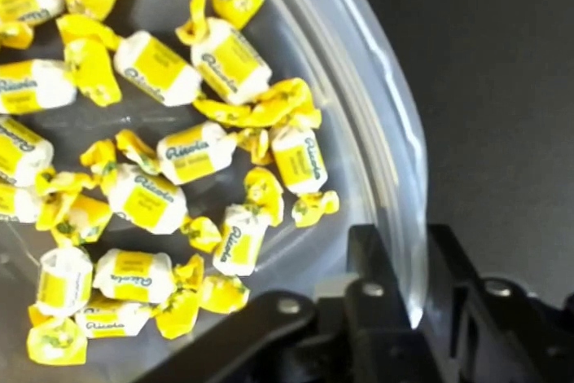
will need to grip the candy, how wide is it
Answer:
0.016 m
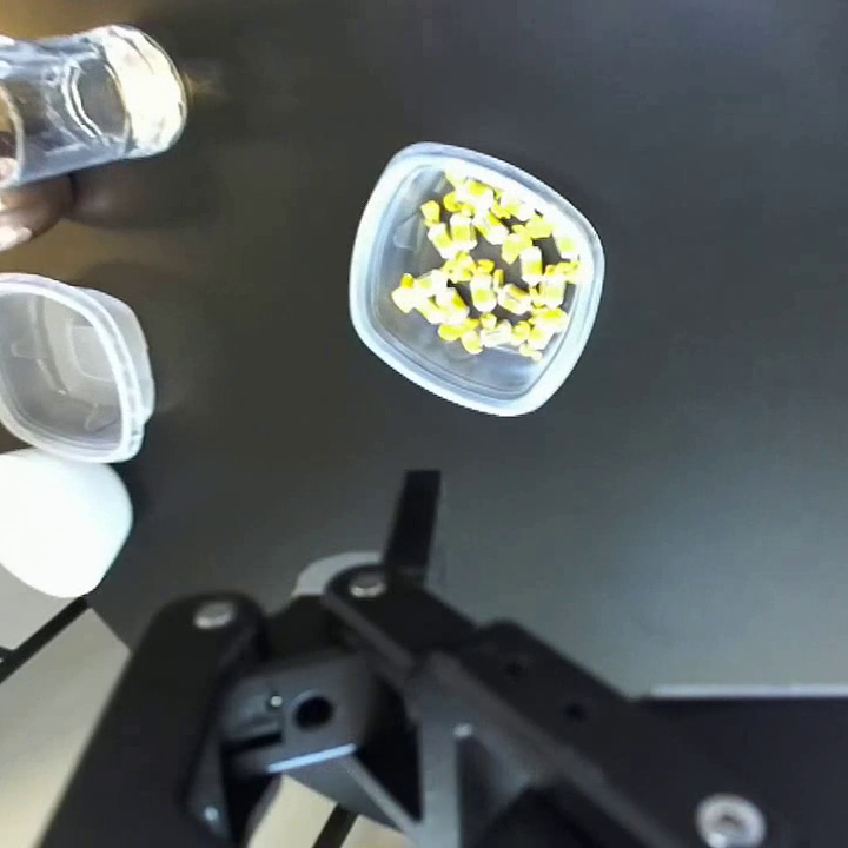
will need to grip the container, how wide is it
Answer:
0.183 m
